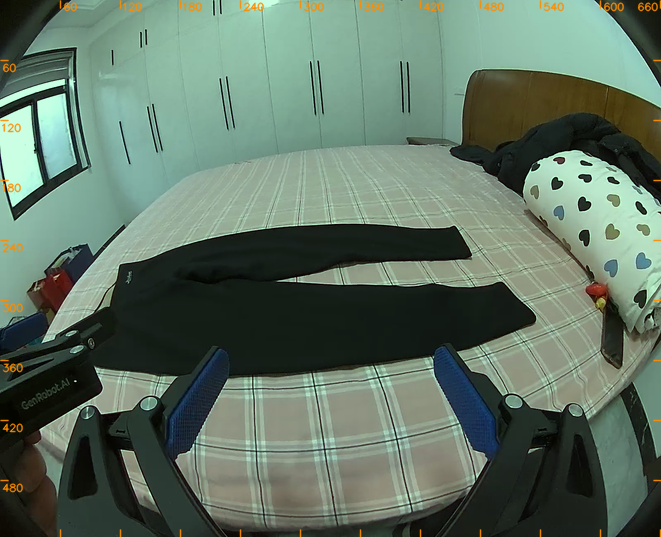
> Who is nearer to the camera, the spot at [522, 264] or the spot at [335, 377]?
the spot at [335, 377]
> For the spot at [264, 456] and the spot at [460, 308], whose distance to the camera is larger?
the spot at [460, 308]
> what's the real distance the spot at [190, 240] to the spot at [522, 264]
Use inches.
35.5 in
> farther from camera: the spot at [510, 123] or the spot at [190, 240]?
the spot at [510, 123]
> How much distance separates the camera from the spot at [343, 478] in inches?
8.9 in
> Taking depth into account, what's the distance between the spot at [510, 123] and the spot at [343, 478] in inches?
69.6 in
